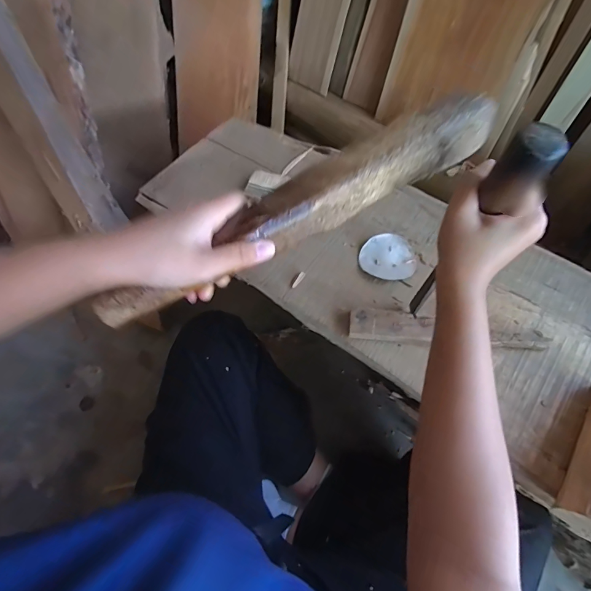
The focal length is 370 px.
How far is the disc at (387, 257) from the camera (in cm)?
57.0
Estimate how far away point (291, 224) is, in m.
0.301
